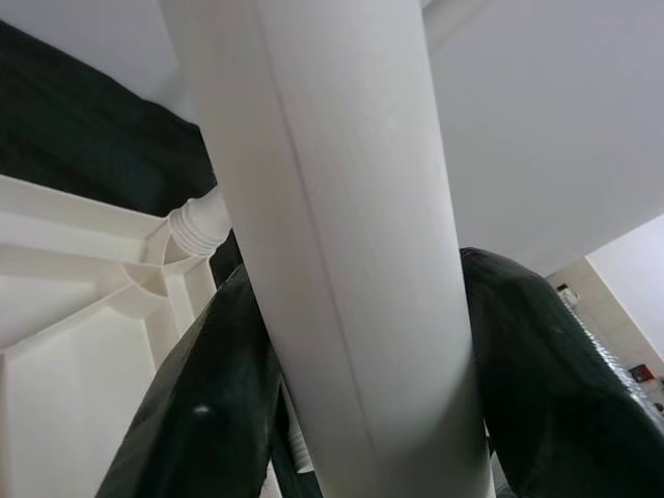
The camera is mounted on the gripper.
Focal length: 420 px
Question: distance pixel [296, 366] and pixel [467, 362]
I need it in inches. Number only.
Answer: 1.1

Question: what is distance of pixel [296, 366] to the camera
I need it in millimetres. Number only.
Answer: 68

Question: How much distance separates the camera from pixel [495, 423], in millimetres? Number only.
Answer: 68

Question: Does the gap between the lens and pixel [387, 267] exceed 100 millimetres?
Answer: No.

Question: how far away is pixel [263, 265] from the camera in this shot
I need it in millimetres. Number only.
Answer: 64

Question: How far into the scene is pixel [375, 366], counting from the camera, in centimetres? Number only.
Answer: 6.3

